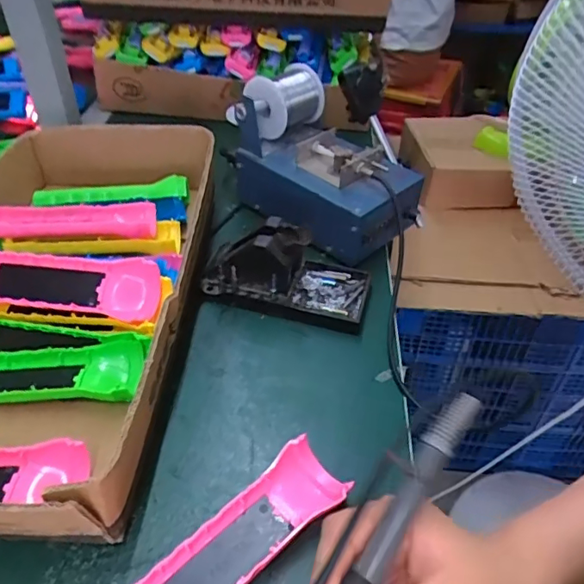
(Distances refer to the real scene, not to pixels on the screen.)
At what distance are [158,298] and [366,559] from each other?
0.27 metres

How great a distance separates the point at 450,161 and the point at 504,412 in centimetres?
48.9

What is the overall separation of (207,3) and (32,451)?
0.60 metres

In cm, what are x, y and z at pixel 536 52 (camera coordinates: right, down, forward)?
(20.3, -19.9, 43.9)

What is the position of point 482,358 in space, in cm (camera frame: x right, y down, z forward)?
(34.2, 12.0, 94.5)

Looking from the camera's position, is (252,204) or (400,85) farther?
(400,85)

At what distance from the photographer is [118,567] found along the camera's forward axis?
1.078 ft

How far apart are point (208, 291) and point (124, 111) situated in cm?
42.8

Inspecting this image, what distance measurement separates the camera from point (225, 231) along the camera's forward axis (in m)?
0.63

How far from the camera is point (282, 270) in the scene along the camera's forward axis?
0.47 meters

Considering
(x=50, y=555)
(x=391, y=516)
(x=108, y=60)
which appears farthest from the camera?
(x=108, y=60)

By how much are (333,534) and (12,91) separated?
761 mm

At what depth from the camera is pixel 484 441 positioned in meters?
1.07

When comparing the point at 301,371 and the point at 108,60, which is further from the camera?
the point at 108,60

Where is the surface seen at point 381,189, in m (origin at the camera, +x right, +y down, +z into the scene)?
(0.089, -0.102, 0.528)

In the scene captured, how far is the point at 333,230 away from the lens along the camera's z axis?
538 millimetres

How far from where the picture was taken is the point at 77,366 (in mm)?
411

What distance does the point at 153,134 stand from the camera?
582 millimetres

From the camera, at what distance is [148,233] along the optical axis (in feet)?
1.59

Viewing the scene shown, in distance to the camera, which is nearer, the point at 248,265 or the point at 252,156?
the point at 248,265

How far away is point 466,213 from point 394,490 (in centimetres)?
83.7

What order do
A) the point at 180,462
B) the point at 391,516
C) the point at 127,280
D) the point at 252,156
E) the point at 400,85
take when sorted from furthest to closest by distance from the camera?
the point at 400,85, the point at 252,156, the point at 127,280, the point at 180,462, the point at 391,516

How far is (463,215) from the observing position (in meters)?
0.99
